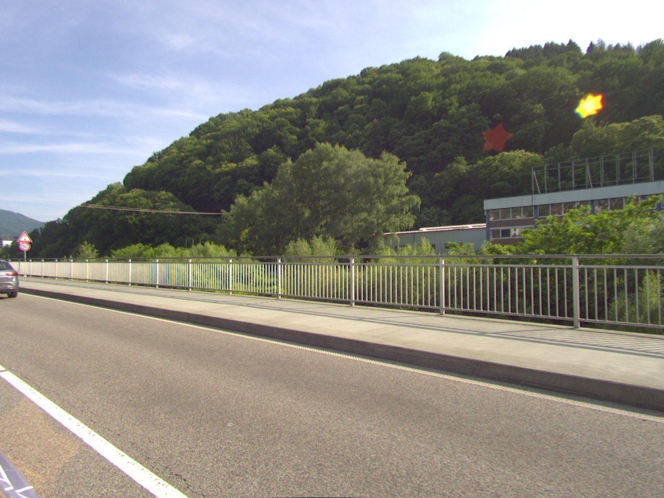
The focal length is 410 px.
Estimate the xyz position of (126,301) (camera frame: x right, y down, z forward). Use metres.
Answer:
(-6.07, 1.50, 12.06)

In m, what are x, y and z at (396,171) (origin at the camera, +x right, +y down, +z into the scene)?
(12.28, -14.53, 79.65)

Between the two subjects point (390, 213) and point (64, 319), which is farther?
point (390, 213)

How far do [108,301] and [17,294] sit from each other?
3859 mm

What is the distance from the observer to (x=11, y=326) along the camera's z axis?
882 cm

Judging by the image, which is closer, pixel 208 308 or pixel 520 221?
pixel 208 308

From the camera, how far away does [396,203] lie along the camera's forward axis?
79116 millimetres

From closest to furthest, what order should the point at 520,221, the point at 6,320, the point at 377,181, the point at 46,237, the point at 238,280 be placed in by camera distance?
the point at 6,320
the point at 238,280
the point at 46,237
the point at 520,221
the point at 377,181

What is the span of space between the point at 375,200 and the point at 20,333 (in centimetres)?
7354

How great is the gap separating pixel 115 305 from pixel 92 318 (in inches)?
66.1

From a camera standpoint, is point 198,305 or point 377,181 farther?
point 377,181

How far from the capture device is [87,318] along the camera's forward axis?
393 inches

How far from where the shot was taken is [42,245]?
28847 millimetres

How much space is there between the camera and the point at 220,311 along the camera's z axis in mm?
9666

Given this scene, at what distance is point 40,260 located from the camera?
25225mm

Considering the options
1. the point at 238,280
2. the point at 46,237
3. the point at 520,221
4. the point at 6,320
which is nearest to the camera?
the point at 6,320

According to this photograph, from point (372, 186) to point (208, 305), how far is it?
70096 mm

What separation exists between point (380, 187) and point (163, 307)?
232 ft

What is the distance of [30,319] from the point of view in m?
9.82

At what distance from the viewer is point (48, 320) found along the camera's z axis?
9676mm

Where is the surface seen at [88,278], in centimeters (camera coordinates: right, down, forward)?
(-1230, 143, 2056)

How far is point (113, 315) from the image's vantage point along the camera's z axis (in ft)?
34.7

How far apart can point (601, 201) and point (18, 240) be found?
56.5m
